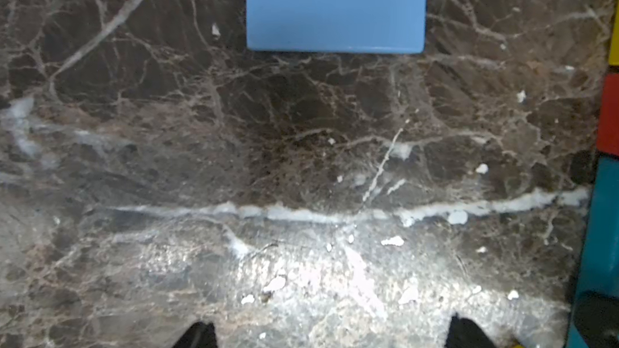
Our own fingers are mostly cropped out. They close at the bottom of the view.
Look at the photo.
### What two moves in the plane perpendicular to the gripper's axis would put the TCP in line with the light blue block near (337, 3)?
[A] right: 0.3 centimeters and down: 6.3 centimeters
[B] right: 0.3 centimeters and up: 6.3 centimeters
B

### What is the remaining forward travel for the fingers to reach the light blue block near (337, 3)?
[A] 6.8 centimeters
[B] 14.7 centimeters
A

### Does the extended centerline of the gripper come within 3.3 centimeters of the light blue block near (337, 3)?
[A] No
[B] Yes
A

